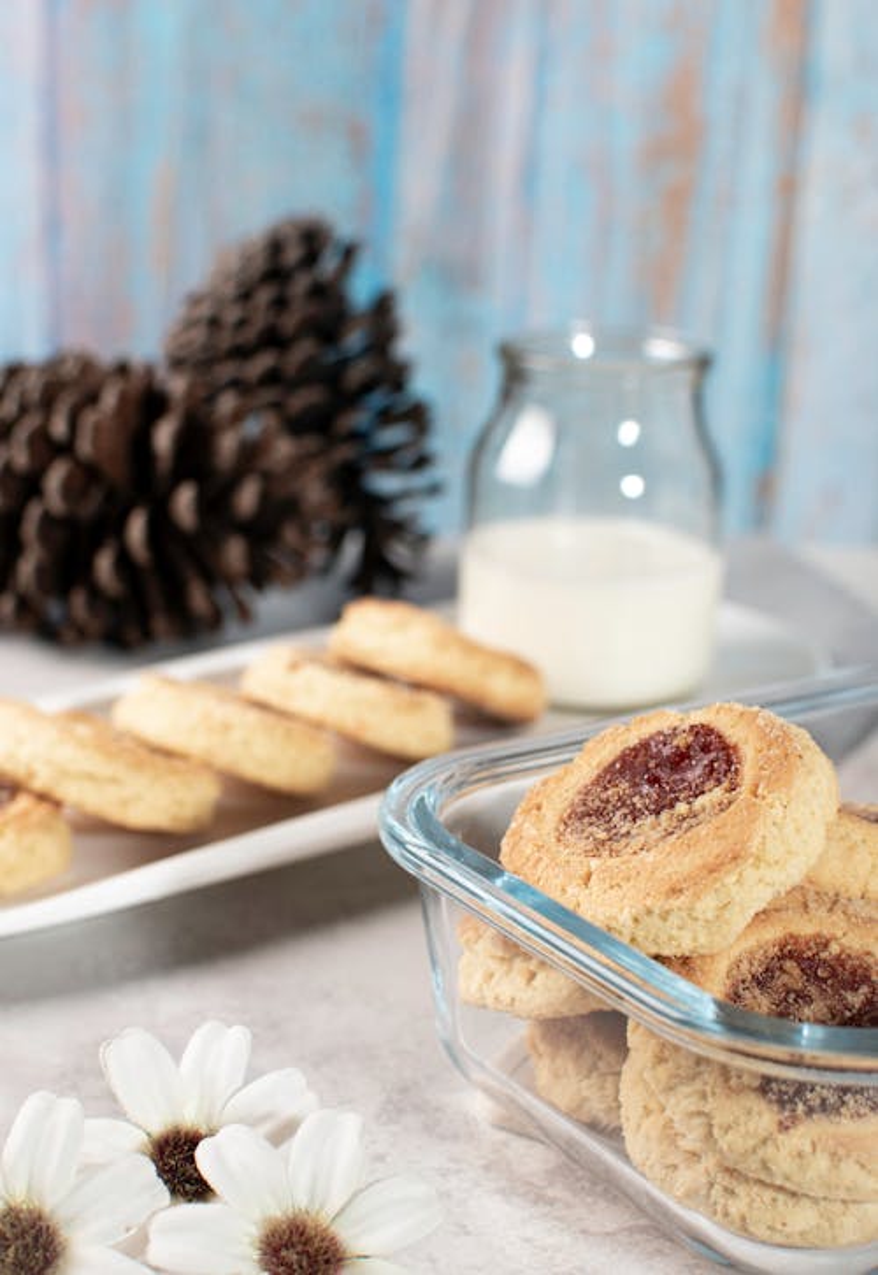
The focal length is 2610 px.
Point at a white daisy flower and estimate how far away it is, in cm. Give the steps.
Pixel: (190, 1100)
Opposite edges: (88, 1121), (306, 1086)
Apparent size = sqrt((306 - 88)**2 + (1121 - 1086)**2) = 221 px
Actual size ~ 3.8 cm
Depth = focal length * actual size / apparent size = 2610 * 3.8 / 221 = 44.9 cm
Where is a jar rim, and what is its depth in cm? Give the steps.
Pixel: (604, 350)
Opposite edges: (499, 348), (710, 352)
Apparent size = sqrt((710 - 499)**2 + (352 - 348)**2) = 211 px
Actual size ~ 5.3 cm
Depth = focal length * actual size / apparent size = 2610 * 5.3 / 211 = 65.6 cm
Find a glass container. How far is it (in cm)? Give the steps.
Pixel: (596, 518)
Opposite edges: (592, 329), (599, 708)
Apparent size = sqrt((599 - 592)**2 + (708 - 329)**2) = 379 px
Actual size ~ 9.3 cm
Depth = focal length * actual size / apparent size = 2610 * 9.3 / 379 = 64.0 cm
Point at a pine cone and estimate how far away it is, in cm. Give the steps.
Pixel: (316, 383)
Opposite edges: (239, 250), (415, 562)
Apparent size = sqrt((415 - 239)**2 + (562 - 250)**2) = 358 px
Actual size ~ 10.2 cm
Depth = focal length * actual size / apparent size = 2610 * 10.2 / 358 = 74.4 cm
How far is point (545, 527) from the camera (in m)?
0.650
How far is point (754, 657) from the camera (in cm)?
67.6
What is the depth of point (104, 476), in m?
0.671
